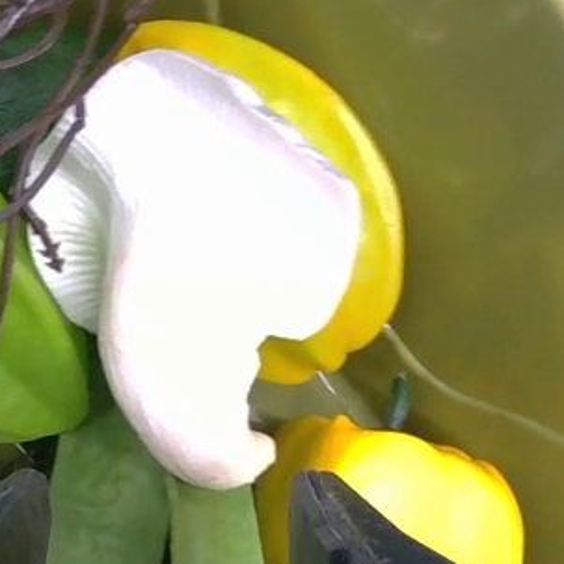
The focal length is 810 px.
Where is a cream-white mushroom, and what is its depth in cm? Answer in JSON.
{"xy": [196, 207], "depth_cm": 16.2}
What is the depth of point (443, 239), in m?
0.208
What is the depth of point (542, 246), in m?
0.187
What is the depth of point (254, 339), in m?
0.173
